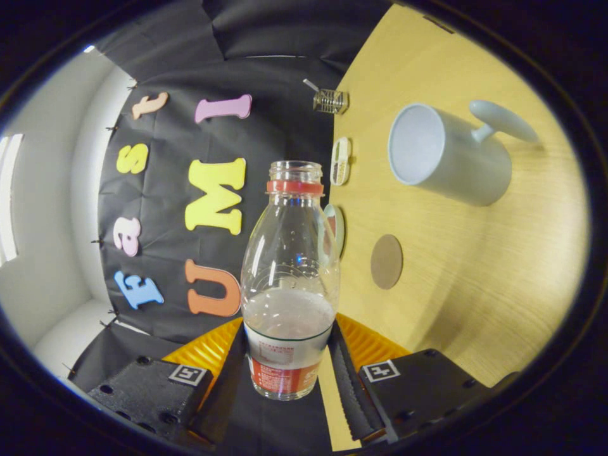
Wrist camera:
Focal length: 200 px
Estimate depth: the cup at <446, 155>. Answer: It's 4.3 inches away.
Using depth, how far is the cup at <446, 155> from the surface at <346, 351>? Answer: roughly 6.2 inches
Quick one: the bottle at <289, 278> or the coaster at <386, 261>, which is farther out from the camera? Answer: It would be the coaster.
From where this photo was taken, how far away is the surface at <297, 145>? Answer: It's 32.6 inches away.
